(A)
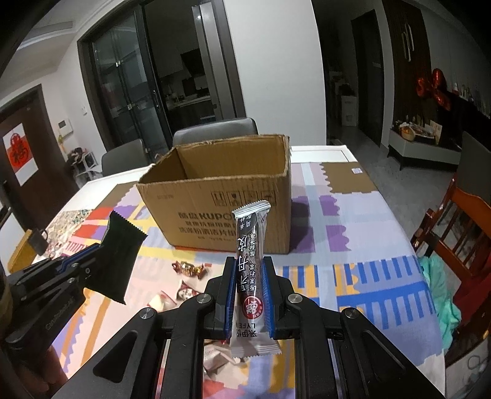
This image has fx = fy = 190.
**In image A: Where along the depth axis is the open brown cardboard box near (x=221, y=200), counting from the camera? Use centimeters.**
23.9 cm

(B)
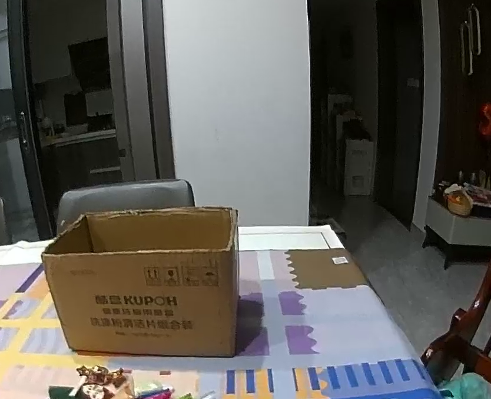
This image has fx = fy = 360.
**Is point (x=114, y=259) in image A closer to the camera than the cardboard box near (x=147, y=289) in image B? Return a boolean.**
True

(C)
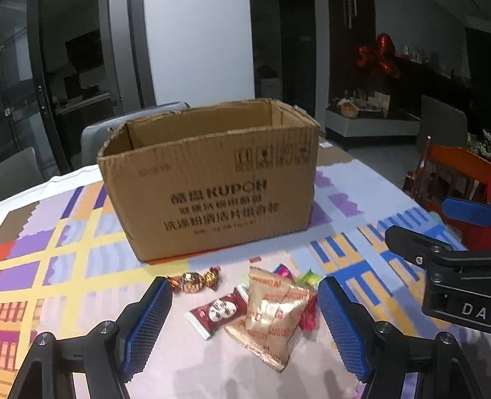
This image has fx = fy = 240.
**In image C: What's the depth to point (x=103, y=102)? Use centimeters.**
264.3 cm

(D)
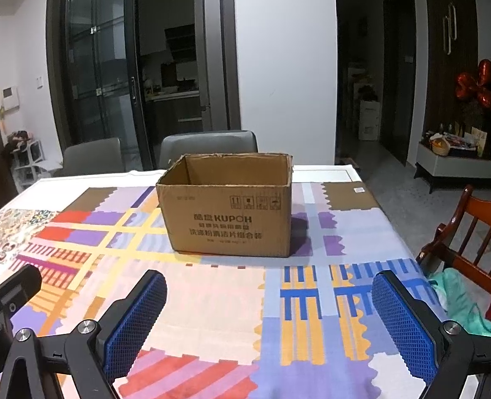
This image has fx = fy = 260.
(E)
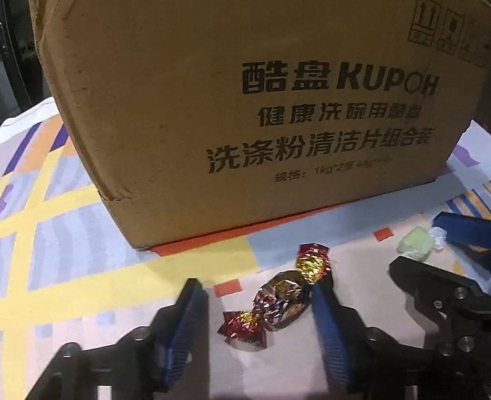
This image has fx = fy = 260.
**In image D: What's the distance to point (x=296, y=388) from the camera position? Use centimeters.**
24.9 cm

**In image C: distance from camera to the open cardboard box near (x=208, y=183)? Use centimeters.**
23.7 cm

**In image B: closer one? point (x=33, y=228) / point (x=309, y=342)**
Point (x=309, y=342)

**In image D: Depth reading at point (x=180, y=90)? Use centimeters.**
356.0 cm

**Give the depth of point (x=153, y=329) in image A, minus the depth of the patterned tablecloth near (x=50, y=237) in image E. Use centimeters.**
-9.5 cm

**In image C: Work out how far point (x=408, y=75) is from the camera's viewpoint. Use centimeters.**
214.0 cm

